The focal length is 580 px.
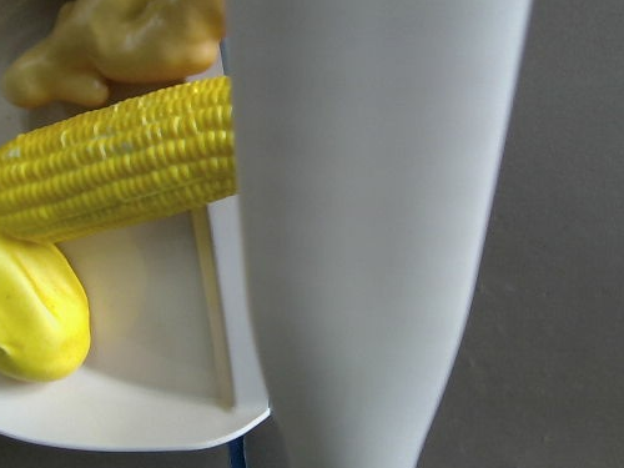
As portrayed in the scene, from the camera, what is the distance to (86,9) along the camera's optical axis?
0.23m

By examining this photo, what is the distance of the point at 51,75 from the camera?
0.814 ft

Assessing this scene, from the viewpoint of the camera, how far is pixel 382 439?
0.393 feet

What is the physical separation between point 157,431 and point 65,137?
160mm

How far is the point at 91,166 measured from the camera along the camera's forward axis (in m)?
0.23

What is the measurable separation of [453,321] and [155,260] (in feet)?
0.69

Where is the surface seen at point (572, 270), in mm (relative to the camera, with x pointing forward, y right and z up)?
(283, 125, -18)

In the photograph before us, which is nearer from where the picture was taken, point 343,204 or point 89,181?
point 343,204

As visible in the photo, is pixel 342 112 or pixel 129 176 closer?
pixel 342 112

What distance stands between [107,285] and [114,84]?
11.1 cm

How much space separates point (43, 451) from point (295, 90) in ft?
1.06

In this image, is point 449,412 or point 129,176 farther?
point 449,412

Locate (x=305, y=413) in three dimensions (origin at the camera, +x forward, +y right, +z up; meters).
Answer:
(0.123, -0.001, -0.039)

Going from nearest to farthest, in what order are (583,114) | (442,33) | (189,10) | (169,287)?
(442,33) → (189,10) → (583,114) → (169,287)

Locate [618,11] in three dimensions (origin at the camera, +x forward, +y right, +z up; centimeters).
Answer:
(25.3, 13.0, 9.4)

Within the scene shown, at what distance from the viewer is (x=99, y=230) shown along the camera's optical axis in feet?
0.82

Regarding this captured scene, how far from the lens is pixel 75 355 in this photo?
283 millimetres

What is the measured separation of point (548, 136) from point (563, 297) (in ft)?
0.26

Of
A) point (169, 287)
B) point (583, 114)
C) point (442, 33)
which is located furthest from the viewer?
point (169, 287)

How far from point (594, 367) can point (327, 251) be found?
23.3 cm

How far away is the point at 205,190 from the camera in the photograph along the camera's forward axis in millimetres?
225

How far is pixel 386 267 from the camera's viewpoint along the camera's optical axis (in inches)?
4.59

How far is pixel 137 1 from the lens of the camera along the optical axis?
0.23 m
